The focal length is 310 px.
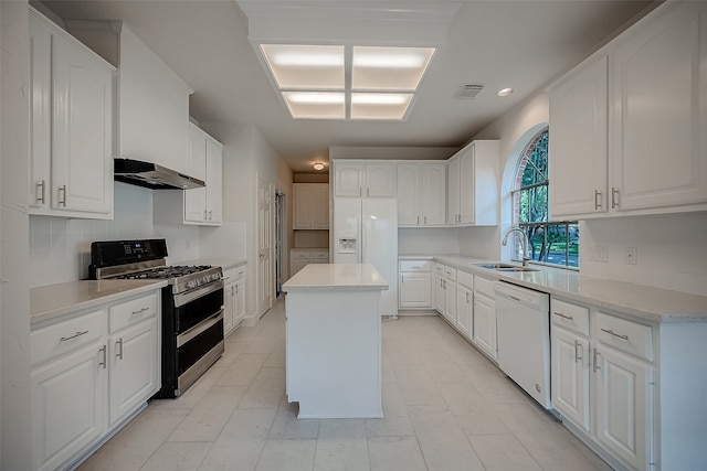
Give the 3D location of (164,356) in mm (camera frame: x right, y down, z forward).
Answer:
(-1364, 875, 2250)

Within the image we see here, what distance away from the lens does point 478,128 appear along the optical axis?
170 inches

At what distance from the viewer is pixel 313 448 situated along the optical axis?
69.9 inches

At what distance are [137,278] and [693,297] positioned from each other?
3.39 metres

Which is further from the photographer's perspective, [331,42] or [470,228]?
[470,228]

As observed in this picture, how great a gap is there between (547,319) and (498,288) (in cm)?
59

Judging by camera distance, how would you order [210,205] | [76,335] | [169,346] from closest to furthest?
1. [76,335]
2. [169,346]
3. [210,205]

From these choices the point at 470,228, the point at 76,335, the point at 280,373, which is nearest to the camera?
the point at 76,335

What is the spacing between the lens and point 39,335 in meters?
1.35

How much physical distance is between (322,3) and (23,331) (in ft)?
7.23

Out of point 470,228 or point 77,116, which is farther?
point 470,228

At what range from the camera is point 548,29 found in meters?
2.15

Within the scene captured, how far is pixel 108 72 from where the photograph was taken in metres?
2.08

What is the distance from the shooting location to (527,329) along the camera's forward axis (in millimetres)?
2225

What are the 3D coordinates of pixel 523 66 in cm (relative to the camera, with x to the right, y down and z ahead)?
(144, -144, 265)

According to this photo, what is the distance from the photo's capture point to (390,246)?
448 cm

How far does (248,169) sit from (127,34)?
6.56 feet

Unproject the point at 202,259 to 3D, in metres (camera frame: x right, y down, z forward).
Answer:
(-1.88, 0.30, 3.90)

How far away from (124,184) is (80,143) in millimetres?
876

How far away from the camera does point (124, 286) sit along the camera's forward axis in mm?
2004

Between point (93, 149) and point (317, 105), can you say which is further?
point (317, 105)

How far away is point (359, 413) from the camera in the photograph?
2076mm

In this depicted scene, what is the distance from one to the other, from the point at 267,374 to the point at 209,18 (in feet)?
8.95
